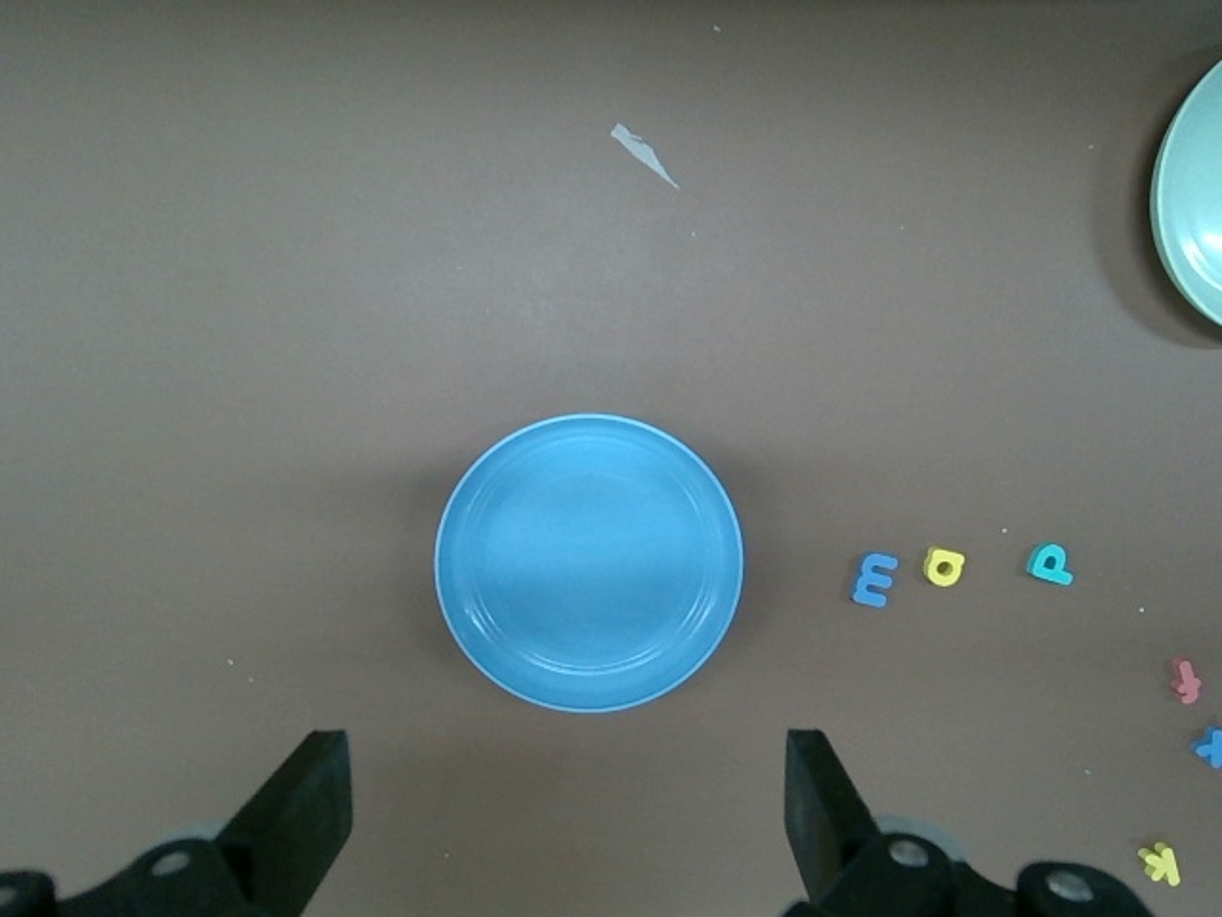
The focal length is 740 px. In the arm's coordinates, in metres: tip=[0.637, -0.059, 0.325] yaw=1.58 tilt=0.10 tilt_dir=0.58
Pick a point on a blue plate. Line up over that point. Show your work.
Blue plate: pixel (592, 543)
Where the gripper would land: (575, 479)
Offset right in the image ≈ 0.010 m
Offset up in the image ≈ -0.043 m
Image right, in the arm's axes = (cos(yaw), sin(yaw)) = (cos(1.58), sin(1.58)) = (-0.009, 1.000)
Image up, in the arm's axes = (-sin(yaw), cos(yaw)) = (-1.000, -0.009)
Move = offset right · image right + offset up · image up = 0.010 · (-0.009, 1.000) + (-0.043) · (-1.000, -0.009) = (0.043, 0.010) m
Target = tip + move = (0.637, -0.059) + (0.043, 0.010) = (0.680, -0.049) m
Length of the move = √(0.043² + 0.010²) = 0.044 m
Already lined up (within 0.02 m)? 0.044 ≥ 0.02, so no
